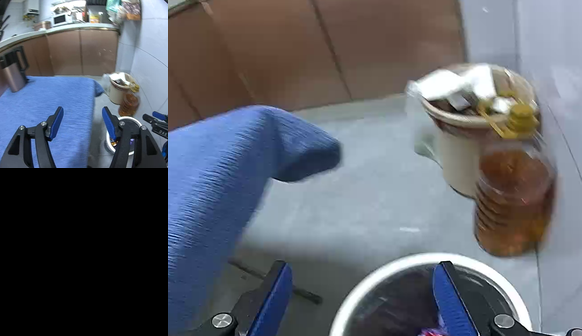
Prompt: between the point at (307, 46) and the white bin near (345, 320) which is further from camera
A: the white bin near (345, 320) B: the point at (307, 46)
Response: B

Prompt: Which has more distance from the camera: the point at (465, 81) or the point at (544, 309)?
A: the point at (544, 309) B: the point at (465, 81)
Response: B

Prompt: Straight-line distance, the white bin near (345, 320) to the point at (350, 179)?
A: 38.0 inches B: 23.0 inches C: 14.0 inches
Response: B

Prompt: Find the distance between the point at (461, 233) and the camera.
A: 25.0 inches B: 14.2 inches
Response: A

